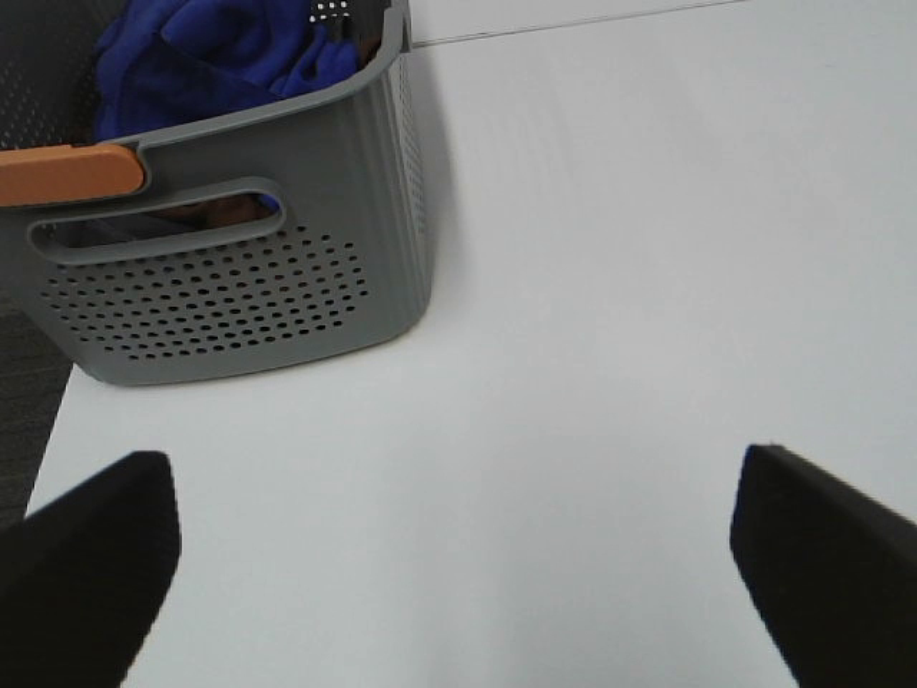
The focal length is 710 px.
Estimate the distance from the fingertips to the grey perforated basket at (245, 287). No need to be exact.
0.29m
